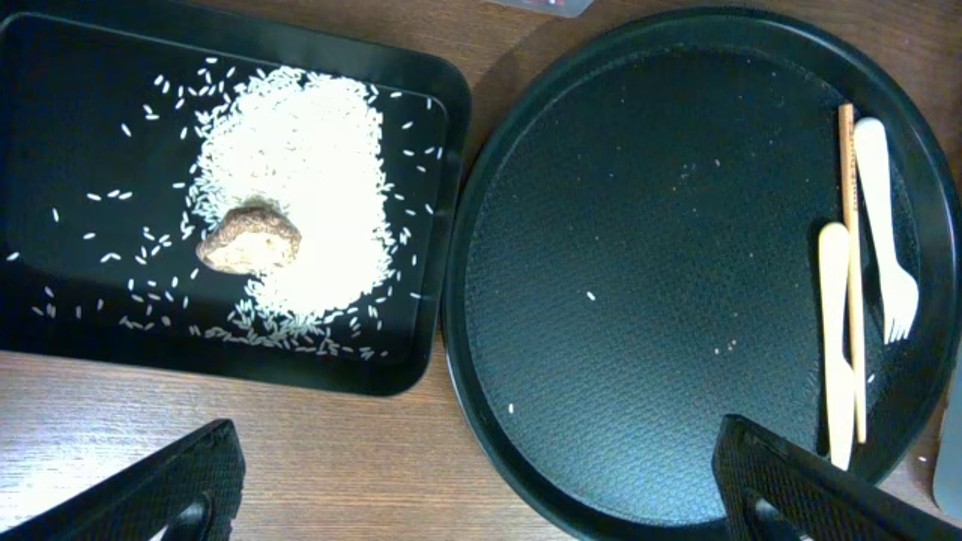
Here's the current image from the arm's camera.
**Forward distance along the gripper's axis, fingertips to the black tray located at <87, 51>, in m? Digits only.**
0.228

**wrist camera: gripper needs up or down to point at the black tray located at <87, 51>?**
up

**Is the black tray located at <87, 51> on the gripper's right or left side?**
left

